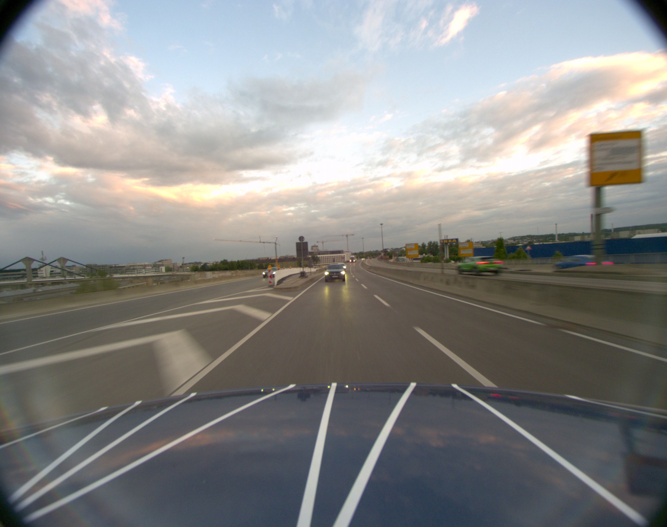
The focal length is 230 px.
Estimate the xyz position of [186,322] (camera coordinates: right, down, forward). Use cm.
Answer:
(-475, 180, 747)

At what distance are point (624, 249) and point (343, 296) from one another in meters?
65.9

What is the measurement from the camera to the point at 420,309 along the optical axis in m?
8.74

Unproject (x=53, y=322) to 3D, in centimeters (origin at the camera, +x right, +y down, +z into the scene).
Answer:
(-987, 196, 822)

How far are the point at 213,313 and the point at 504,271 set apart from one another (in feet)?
58.0

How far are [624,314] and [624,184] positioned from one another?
48.6 ft

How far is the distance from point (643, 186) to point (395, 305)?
646 inches

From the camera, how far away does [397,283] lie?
2008 centimetres

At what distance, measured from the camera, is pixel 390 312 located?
847cm

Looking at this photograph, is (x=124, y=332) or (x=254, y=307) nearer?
(x=124, y=332)

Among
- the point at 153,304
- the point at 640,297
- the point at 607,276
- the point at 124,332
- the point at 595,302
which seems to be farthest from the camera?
the point at 607,276

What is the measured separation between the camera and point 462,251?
185ft

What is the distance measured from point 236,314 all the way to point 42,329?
564 centimetres

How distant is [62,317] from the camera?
353 inches

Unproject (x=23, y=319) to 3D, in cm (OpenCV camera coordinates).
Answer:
(-1117, 193, 839)

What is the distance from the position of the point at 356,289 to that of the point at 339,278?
4270 mm

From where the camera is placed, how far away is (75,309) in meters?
10.2

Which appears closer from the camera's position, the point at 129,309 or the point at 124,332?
the point at 124,332

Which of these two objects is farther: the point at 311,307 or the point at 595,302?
the point at 311,307

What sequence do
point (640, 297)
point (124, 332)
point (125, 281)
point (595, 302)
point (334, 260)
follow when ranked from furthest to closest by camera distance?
point (334, 260)
point (125, 281)
point (640, 297)
point (124, 332)
point (595, 302)

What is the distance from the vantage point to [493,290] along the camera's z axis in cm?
874

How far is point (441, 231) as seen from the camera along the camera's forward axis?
13261mm

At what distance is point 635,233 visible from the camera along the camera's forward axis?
78.3 m
